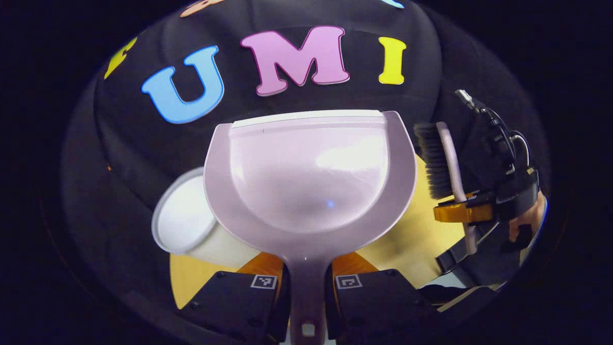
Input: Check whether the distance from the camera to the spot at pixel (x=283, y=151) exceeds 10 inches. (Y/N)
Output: N.
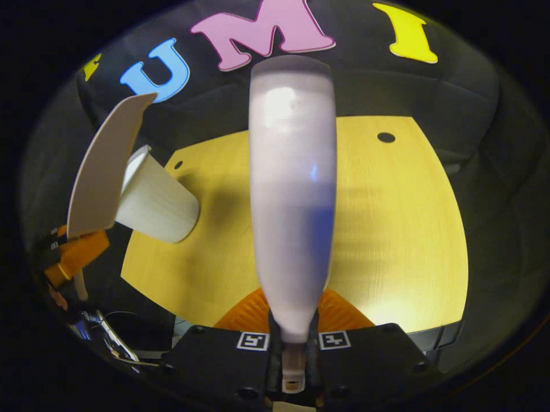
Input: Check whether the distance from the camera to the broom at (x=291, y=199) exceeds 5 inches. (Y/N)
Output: N.
